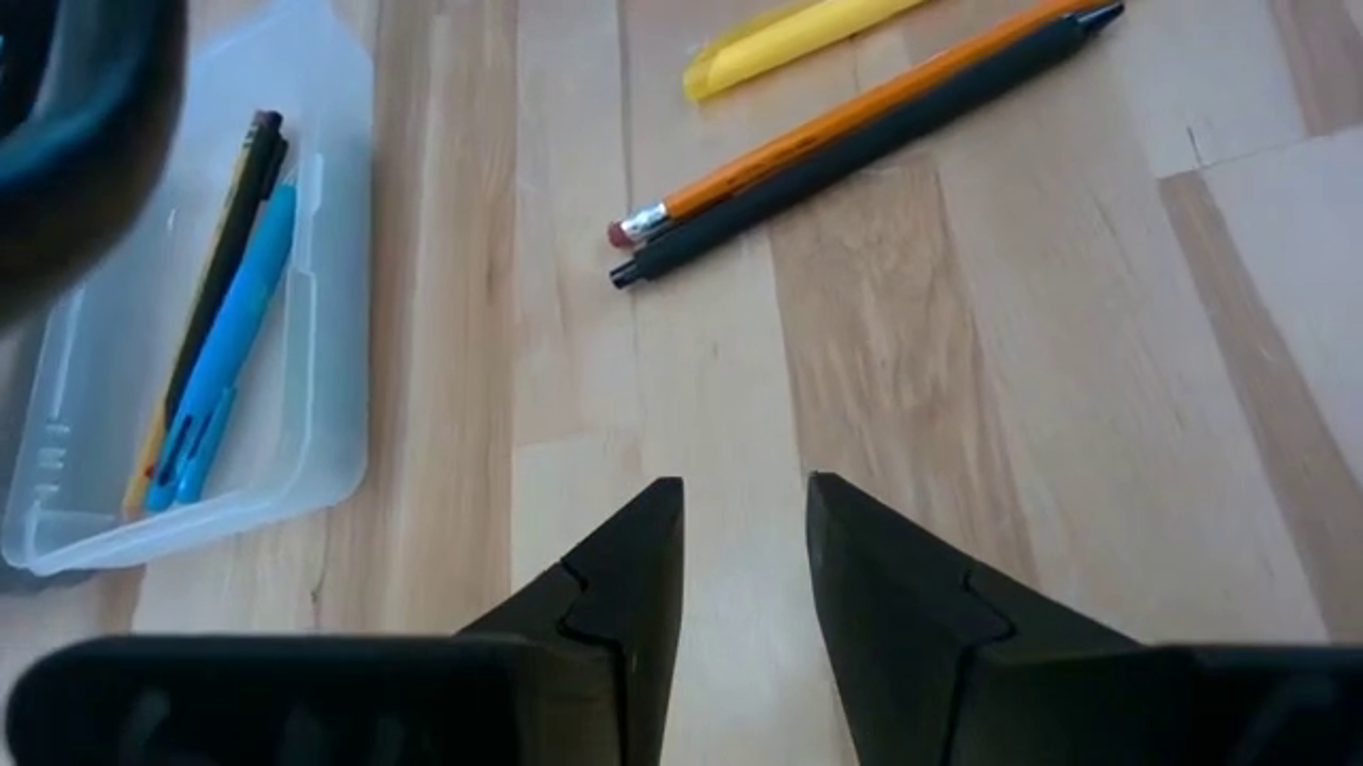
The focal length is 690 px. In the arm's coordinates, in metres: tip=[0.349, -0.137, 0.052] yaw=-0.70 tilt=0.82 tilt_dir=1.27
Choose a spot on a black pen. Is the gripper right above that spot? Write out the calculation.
Black pen: pixel (1057, 41)
Where the gripper would land: (830, 563)
Offset right in the image ≈ 0.069 m
Offset up in the image ≈ 0.120 m
Image right, in the arm's axes = (cos(yaw), sin(yaw)) = (cos(-0.70), sin(-0.70)) = (0.765, -0.644)
Image up, in the arm's axes = (-sin(yaw), cos(yaw)) = (0.644, 0.765)
Move = offset right · image right + offset up · image up = 0.069 · (0.765, -0.644) + 0.120 · (0.644, 0.765) = (0.130, 0.047) m
Goal = tip + move = (0.349, -0.137) + (0.130, 0.047) = (0.479, -0.090) m
Length of the move = √(0.130² + 0.047²) = 0.138 m
Lined up (within 0.02 m)? 0.138 ≥ 0.02, so no
